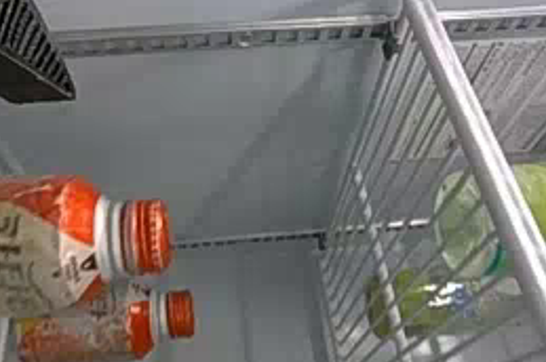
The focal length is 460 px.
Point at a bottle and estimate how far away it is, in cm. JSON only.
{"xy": [106, 331], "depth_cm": 32.7}
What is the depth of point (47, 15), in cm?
26.6
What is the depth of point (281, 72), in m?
0.317
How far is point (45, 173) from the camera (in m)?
0.389
